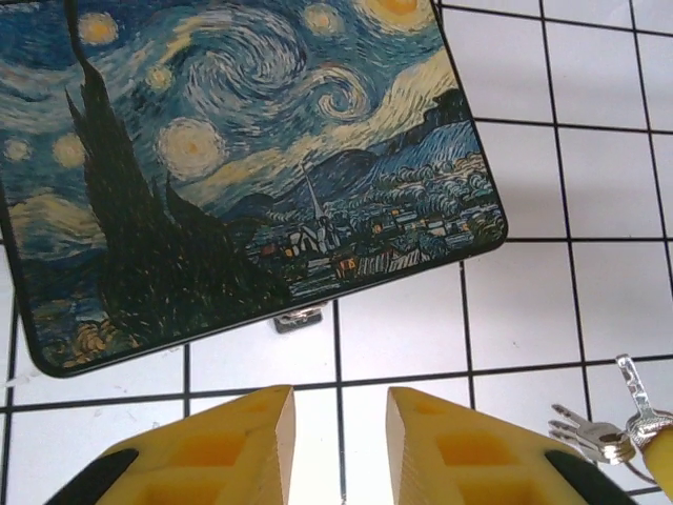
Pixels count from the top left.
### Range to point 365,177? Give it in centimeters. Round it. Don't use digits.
twenty-two centimetres

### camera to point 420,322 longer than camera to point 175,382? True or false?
true

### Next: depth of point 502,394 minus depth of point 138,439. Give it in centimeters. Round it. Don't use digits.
twenty-four centimetres

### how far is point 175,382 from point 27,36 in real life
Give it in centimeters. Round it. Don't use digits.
twenty centimetres

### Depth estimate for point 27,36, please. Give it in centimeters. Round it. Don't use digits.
nineteen centimetres

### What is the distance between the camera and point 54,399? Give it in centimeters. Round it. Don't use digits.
twenty-five centimetres

